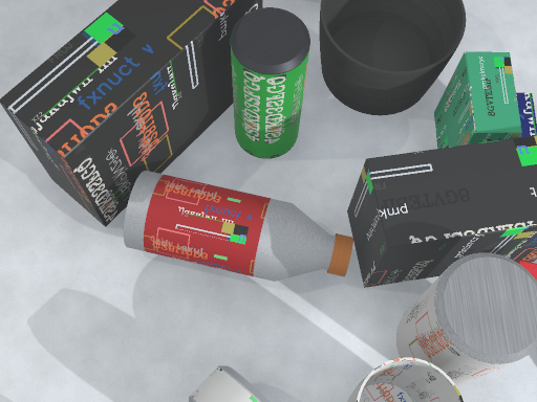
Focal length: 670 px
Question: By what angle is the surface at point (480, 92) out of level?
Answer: 0°

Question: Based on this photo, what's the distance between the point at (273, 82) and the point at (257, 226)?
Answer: 10.1 cm

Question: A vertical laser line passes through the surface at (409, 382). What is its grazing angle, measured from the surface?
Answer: 3°

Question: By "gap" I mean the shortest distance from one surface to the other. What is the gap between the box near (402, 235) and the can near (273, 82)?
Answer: 6.9 cm

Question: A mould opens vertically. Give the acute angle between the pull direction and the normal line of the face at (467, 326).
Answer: 0°

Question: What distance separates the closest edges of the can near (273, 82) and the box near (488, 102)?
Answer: 11.7 cm

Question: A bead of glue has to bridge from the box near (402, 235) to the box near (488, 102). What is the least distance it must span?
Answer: 0.6 cm

